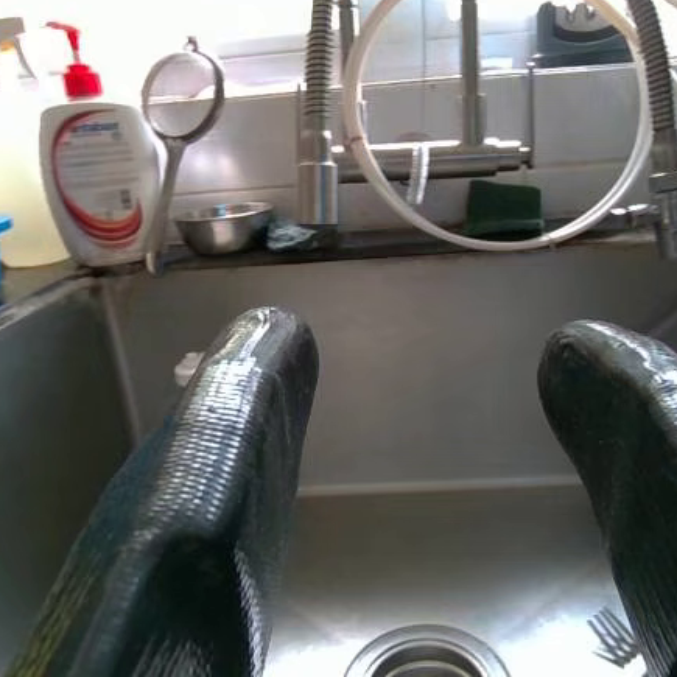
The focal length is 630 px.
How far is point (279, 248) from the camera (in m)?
0.506
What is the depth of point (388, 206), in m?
0.525
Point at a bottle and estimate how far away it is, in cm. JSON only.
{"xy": [98, 143], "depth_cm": 50.0}
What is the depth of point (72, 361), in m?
0.479
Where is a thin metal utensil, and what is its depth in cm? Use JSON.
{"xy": [185, 84], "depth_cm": 53.5}
